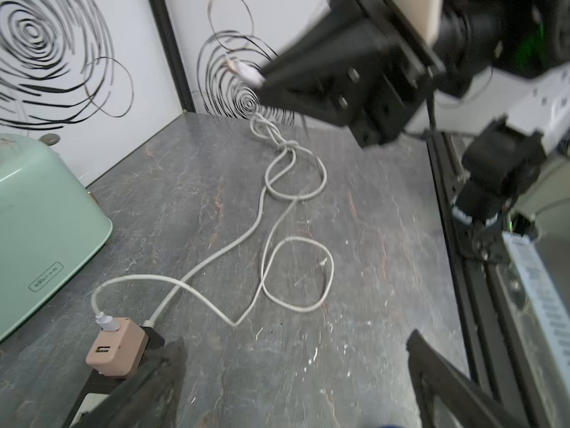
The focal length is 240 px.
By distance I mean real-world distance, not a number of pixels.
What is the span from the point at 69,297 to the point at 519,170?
2.113ft

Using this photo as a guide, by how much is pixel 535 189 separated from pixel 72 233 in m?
0.81

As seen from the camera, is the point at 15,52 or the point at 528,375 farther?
the point at 15,52

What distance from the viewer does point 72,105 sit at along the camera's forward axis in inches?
20.17

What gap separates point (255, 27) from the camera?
0.62m

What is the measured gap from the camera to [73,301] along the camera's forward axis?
0.35 meters

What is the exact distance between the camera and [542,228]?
0.39m

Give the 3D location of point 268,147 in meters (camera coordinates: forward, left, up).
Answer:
(0.607, 0.040, 0.157)

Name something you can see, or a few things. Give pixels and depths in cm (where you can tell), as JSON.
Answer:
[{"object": "pinkish cube charger", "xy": [114, 346], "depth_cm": 22.8}, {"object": "thin white cable", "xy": [288, 241]}]

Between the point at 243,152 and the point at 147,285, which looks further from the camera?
the point at 243,152

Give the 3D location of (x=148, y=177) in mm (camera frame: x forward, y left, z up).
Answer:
(540, 299, 75)

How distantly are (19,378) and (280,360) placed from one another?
29.9 centimetres

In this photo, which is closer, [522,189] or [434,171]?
[522,189]

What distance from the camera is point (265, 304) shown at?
0.33 meters

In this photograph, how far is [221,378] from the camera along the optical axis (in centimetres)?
27.3

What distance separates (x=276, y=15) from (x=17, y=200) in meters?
0.60

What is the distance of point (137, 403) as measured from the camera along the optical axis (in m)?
0.07

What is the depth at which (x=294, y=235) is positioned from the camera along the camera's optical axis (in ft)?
1.33
